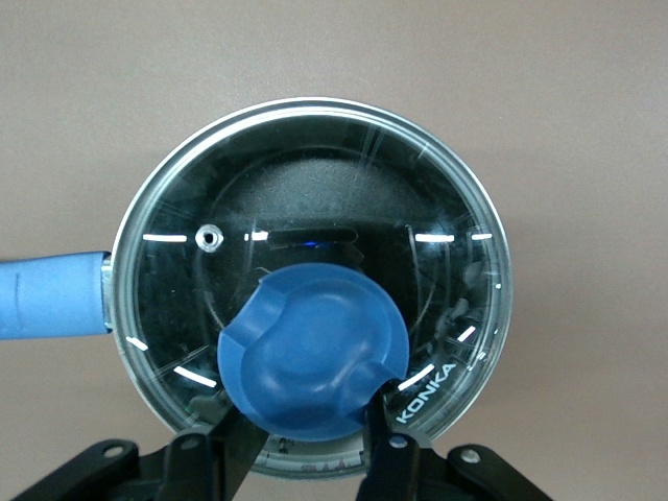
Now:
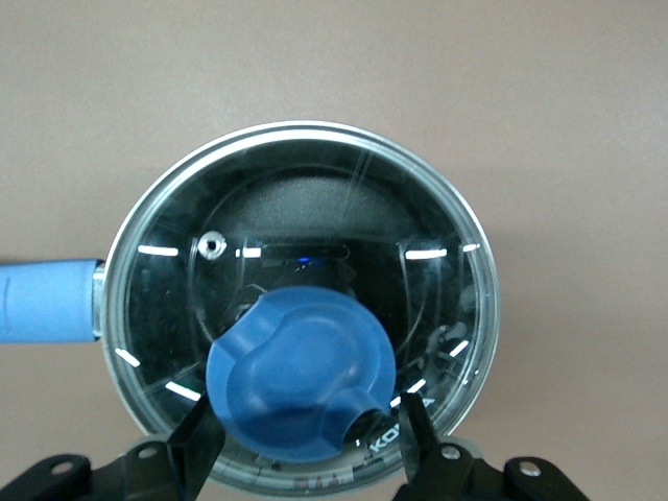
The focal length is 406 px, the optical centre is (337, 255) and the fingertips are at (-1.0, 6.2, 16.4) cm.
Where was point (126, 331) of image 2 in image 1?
[136, 320]
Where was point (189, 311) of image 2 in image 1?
[197, 296]
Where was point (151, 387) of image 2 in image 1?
[161, 372]
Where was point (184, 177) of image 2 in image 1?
[192, 156]
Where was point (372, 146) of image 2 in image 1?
[383, 123]
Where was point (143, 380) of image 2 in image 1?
[155, 366]
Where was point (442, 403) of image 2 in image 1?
[450, 388]
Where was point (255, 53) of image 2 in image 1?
[261, 22]
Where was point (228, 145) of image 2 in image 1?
[236, 122]
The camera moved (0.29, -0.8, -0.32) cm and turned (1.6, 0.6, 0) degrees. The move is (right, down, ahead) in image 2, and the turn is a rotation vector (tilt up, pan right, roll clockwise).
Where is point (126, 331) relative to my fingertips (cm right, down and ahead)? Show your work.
Same point in image 1: (136, 320)
Lens distortion: small
Without the rotation = (136, 320) rotated by (-1.6, -0.6, 0) degrees = (130, 332)
Shift in x = 130 - 126 = 4 px, too small to triangulate
Depth ≈ 17.1 cm
Right of the camera = (x - centre x) * depth / focal length = (126 - 337) * 17.1 / 406 = -8.9 cm
Down from the camera = (y - centre y) * depth / focal length = (331 - 255) * 17.1 / 406 = 3.2 cm
Offset = (right, down, depth) - fingertips = (-8.9, 3.2, 17.1) - (-1.0, 6.2, 16.4) = (-7.9, -3.0, 0.7) cm
If I closed now, would that point be between the fingertips? no
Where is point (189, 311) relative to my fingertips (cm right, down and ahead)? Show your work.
Same point in image 1: (197, 296)
Lens distortion: small
Without the rotation = (197, 296) rotated by (-1.6, -0.6, 0) degrees = (192, 308)
Shift in x = 192 - 189 = 3 px, too small to triangulate
Depth ≈ 18.1 cm
Right of the camera = (x - centre x) * depth / focal length = (189 - 337) * 18.1 / 406 = -6.6 cm
Down from the camera = (y - centre y) * depth / focal length = (311 - 255) * 18.1 / 406 = 2.5 cm
Offset = (right, down, depth) - fingertips = (-6.6, 2.5, 18.1) - (-1.0, 6.2, 16.4) = (-5.6, -3.7, 1.7) cm
If I closed now, would that point be between the fingertips? no
